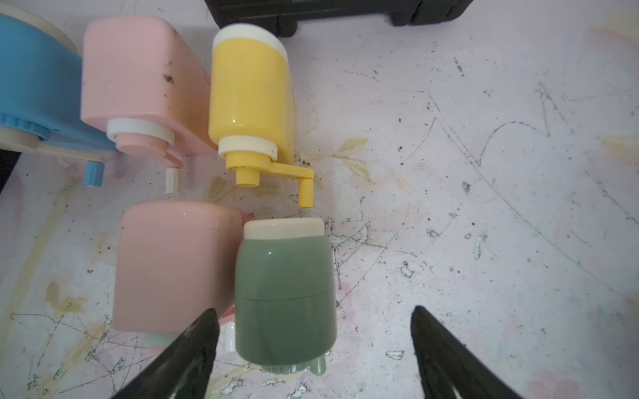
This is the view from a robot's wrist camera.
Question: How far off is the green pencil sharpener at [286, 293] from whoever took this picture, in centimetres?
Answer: 11 cm.

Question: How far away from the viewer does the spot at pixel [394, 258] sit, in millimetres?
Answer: 193 mm.

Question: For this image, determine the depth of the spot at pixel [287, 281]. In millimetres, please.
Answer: 109 mm.

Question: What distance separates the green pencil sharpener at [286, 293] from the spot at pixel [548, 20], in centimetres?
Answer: 34 cm.

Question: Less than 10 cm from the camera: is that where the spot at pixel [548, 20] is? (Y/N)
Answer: N.

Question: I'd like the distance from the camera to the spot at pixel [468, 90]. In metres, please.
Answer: 0.21 m.

